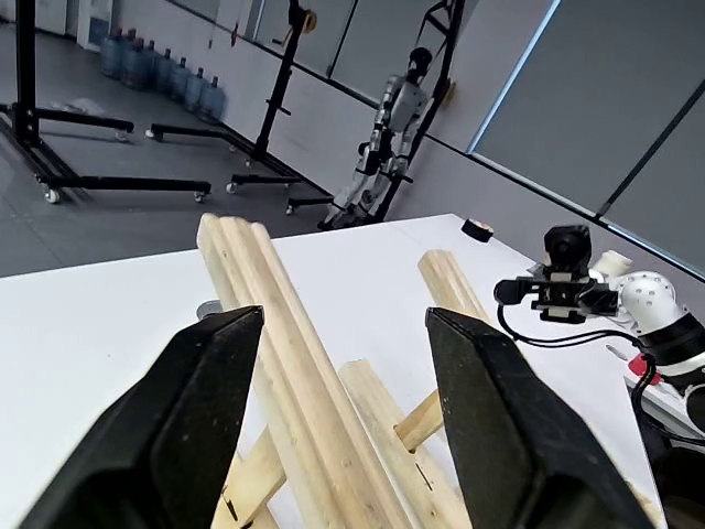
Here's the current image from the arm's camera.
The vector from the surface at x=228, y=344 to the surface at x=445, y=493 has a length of 0.296 m.
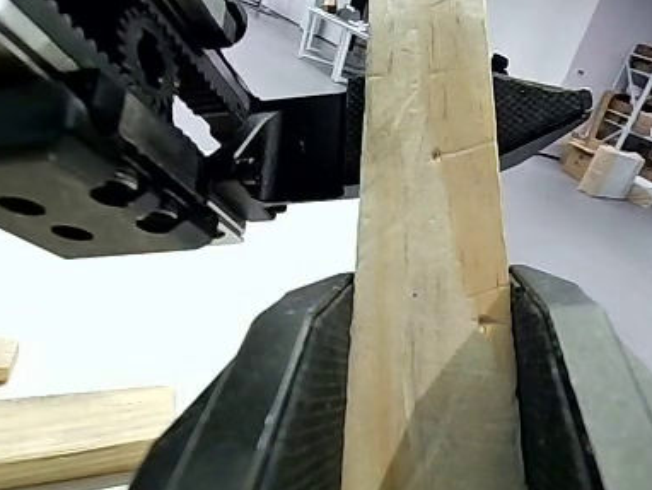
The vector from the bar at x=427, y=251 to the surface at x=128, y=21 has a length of 0.085 m.
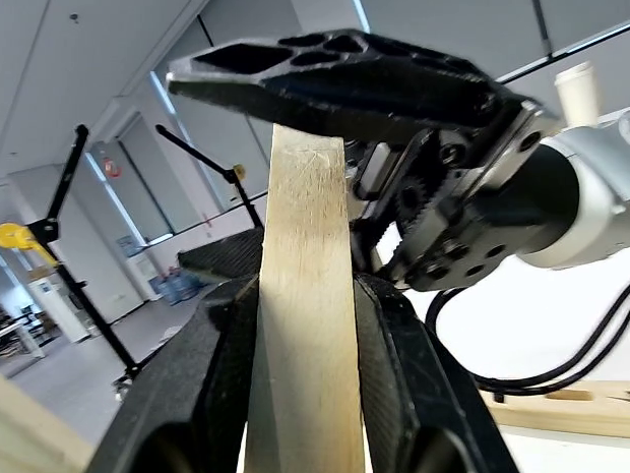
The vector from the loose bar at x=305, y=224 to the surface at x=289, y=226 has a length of 0.005 m.
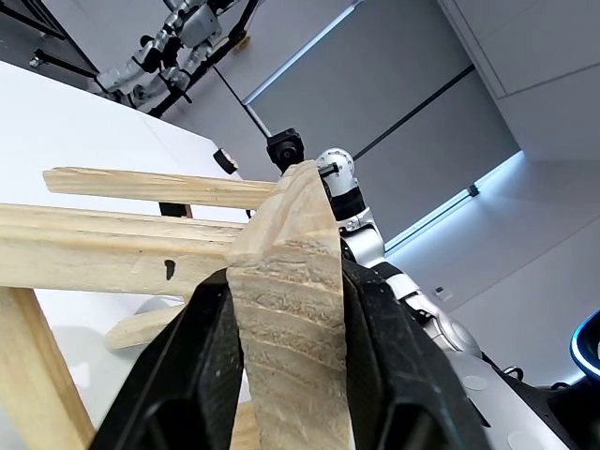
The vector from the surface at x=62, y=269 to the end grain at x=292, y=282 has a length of 0.086 m.
